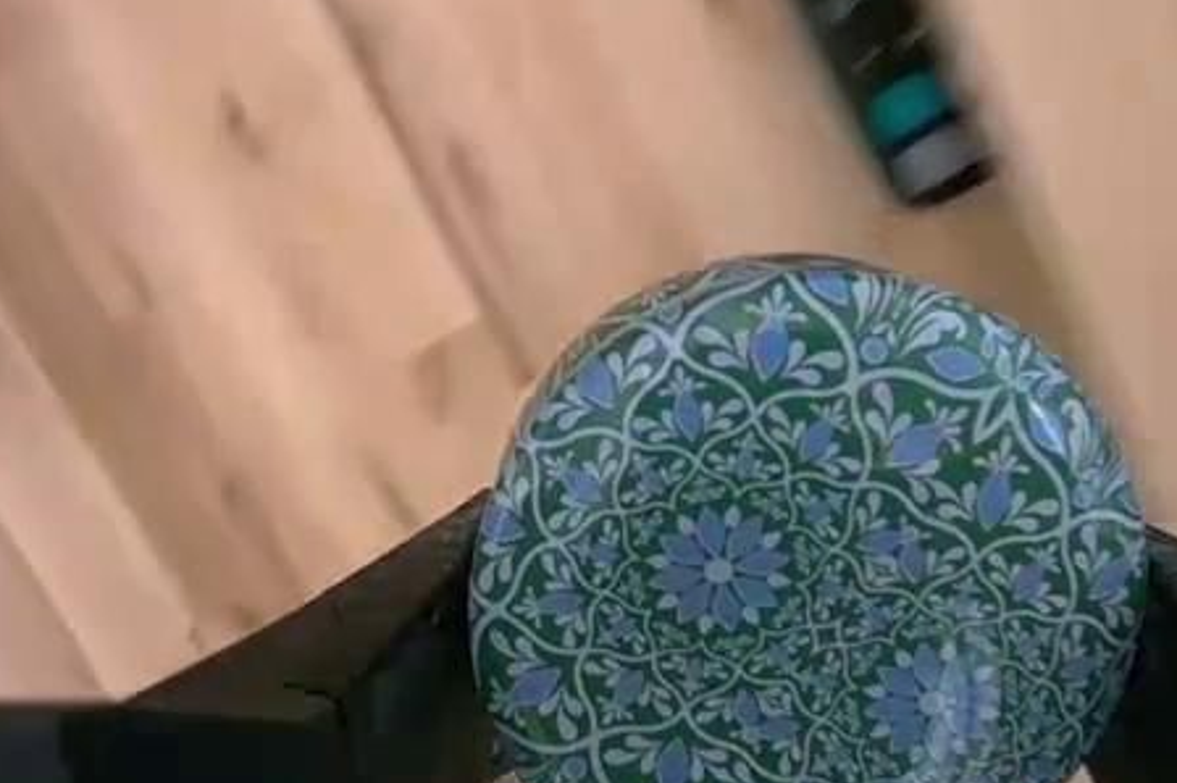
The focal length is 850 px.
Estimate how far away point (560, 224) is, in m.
0.333
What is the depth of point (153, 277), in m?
0.340
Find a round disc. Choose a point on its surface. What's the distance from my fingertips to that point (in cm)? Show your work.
Where the fingertips would meet: at (769, 513), depth ≈ 10.9 cm
Round disc: at (813, 553), depth ≈ 8.2 cm
Forward = object depth − fingertip depth = 8.2 − 10.9 = -2.7 cm
Right of the fingertips ≈ 0.2 cm
Down from the fingertips ≈ -0.1 cm
Total distance = √(forward² + right² + down²) = √((-2.7)² + 0.2² + (-0.1)²) = 2.7 cm
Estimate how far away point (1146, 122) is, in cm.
18.3
